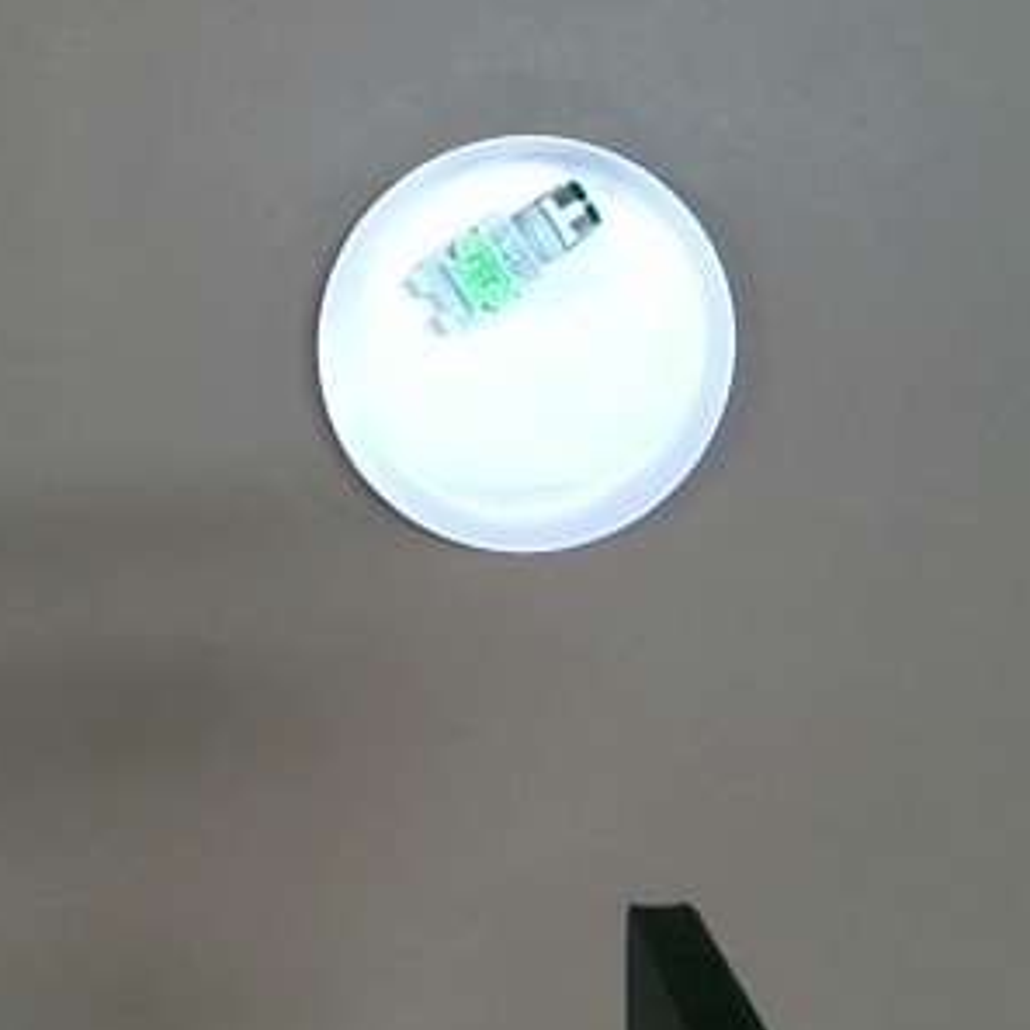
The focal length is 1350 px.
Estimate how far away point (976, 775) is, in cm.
62.7
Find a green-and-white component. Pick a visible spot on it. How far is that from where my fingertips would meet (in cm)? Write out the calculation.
Where the fingertips would meet: pixel (231, 934), depth ≈ 16.4 cm
Green-and-white component: pixel (487, 268), depth ≈ 57.8 cm
Ahead = object depth - fingertip depth = 57.8 - 16.4 = 41.4 cm
Right of the fingertips ≈ 8.3 cm
Down from the fingertips ≈ -13.6 cm
Total distance = √(ahead² + right² + down²) = √(41.4² + 8.3² + (-13.6)²) = 44.4 cm
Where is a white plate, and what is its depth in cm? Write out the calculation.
Pixel: (532, 431)
Edge pixels: (320, 343), (733, 343)
Apparent size = 733 - 320 = 413 px
Real size ≈ 18.3 cm
Distance = focal length × real size / apparent size = 1350 × 18.3 / 413 = 59.8 cm
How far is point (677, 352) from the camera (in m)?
0.605
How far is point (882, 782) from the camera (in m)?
0.629
